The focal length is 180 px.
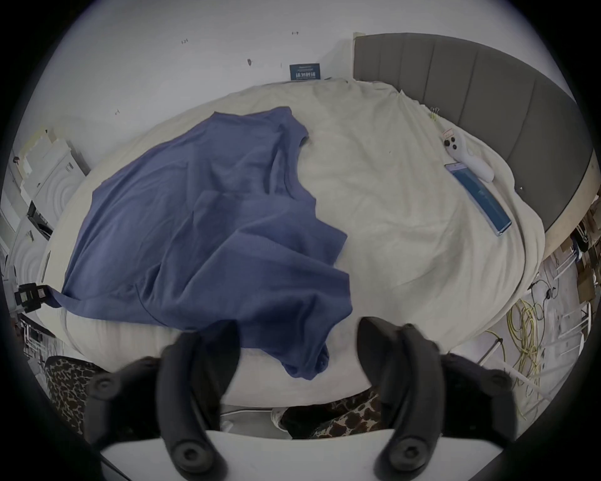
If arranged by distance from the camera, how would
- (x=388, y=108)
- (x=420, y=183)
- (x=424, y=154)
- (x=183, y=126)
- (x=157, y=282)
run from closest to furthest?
(x=157, y=282) < (x=420, y=183) < (x=424, y=154) < (x=388, y=108) < (x=183, y=126)

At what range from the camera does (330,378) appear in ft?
0.381

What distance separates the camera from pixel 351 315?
0.450ft

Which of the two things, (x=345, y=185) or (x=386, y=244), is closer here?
(x=386, y=244)

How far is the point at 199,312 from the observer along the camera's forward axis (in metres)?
0.139

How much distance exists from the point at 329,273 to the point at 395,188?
0.143 m

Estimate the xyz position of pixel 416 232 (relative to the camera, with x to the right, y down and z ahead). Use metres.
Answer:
(0.126, -0.009, 0.168)

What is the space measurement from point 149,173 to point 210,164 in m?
0.188

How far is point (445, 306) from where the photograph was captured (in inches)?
4.96

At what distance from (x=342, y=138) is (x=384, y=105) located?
0.826 feet

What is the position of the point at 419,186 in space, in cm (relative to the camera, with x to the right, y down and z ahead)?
(16.3, -7.5, 20.2)

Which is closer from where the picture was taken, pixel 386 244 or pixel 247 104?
pixel 386 244

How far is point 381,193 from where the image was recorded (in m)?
0.199

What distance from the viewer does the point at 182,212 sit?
210 mm

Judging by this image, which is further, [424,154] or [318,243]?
[424,154]

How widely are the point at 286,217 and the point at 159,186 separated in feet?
0.901

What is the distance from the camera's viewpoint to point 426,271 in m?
0.146

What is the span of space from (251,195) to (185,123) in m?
0.568

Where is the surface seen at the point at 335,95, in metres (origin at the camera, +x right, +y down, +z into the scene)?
(0.104, -0.440, 0.415)

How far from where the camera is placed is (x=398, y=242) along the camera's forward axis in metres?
0.165

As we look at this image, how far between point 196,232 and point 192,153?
0.238 meters

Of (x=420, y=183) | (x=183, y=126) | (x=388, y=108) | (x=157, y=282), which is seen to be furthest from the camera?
(x=183, y=126)

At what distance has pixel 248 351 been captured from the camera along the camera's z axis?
0.130 meters
